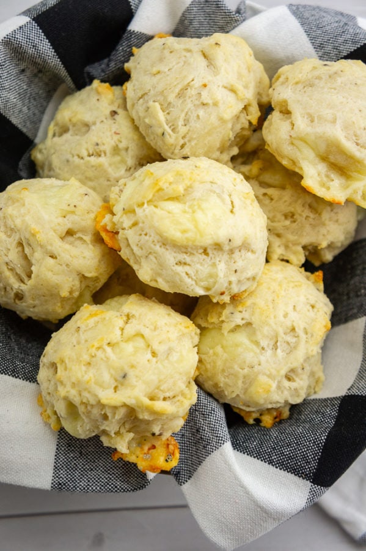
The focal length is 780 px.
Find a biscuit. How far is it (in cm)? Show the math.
Position in the image: (121, 374)
Edges: (43, 414), (198, 335)
Apparent span = √((198 − 43)² + (414 − 335)²) = 174 px
Actual span ≈ 6.5 cm
Distance = focal length × actual span / apparent span = 780 × 6.5 / 174 = 29.1 cm
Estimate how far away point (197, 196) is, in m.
0.29
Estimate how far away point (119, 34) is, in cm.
36.8
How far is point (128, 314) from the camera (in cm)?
29.9
